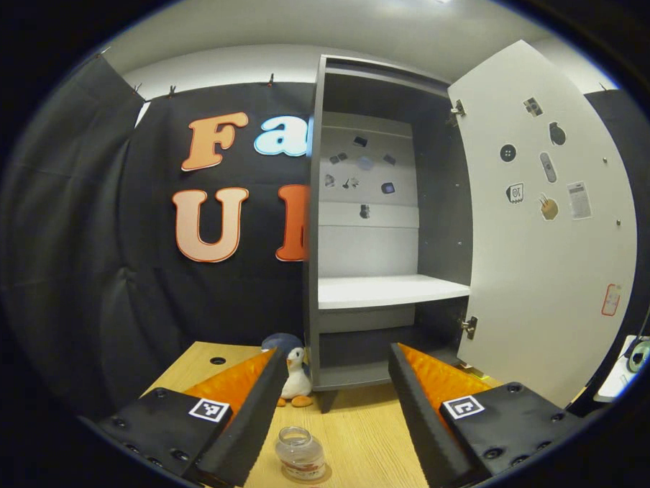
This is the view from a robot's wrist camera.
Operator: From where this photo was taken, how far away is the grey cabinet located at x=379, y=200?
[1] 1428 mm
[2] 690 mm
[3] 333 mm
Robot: 2
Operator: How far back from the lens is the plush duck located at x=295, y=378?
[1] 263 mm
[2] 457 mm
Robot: 2
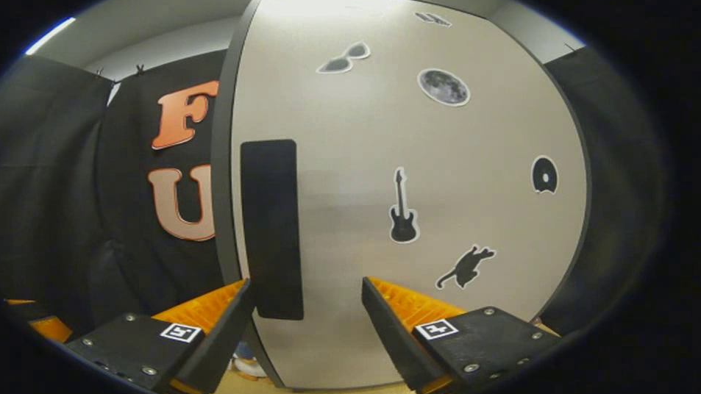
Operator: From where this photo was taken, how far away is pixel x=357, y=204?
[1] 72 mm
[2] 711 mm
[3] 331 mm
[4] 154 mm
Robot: 4
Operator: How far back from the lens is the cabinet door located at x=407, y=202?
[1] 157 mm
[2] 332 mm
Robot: 1
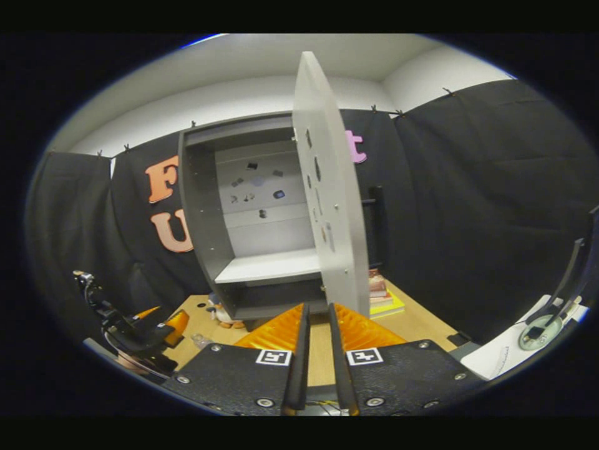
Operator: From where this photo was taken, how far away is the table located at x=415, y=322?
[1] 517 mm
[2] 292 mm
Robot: 1
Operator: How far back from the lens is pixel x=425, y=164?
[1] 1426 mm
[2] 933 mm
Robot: 2
